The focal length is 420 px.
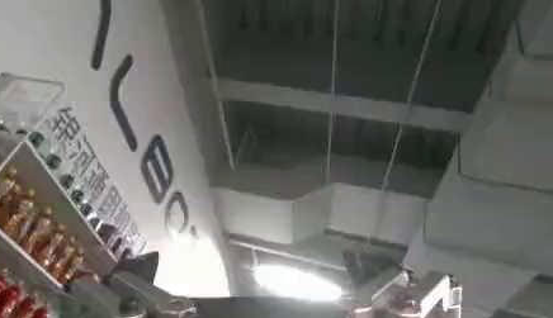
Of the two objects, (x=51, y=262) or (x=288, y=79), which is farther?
(x=288, y=79)

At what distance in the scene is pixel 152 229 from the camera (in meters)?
3.472

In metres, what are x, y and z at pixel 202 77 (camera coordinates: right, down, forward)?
(-0.697, -0.752, 3.793)

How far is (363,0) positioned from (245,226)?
3.062 m

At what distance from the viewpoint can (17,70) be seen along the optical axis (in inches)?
69.53

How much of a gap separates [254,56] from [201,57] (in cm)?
48.0

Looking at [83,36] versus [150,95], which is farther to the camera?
[150,95]

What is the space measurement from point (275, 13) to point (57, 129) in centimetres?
227.8

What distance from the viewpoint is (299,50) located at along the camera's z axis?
372.0cm

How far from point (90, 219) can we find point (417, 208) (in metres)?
3.256

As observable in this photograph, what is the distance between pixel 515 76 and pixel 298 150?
2911 millimetres

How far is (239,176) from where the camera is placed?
4.793 m

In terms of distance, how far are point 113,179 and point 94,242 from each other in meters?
0.731

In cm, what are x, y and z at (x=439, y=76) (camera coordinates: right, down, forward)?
(122.5, -62.6, 327.8)

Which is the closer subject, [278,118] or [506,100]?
[506,100]

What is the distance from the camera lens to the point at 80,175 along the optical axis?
2.363 m

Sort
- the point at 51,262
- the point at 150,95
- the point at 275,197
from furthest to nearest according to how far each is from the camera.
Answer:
1. the point at 275,197
2. the point at 150,95
3. the point at 51,262

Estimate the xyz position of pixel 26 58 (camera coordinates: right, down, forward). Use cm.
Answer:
(-117.3, -46.9, 181.0)

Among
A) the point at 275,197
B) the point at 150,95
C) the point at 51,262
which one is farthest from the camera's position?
the point at 275,197

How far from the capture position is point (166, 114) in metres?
3.282

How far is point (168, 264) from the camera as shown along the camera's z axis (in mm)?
3925

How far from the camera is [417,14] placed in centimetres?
329.5

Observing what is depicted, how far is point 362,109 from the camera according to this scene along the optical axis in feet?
11.006
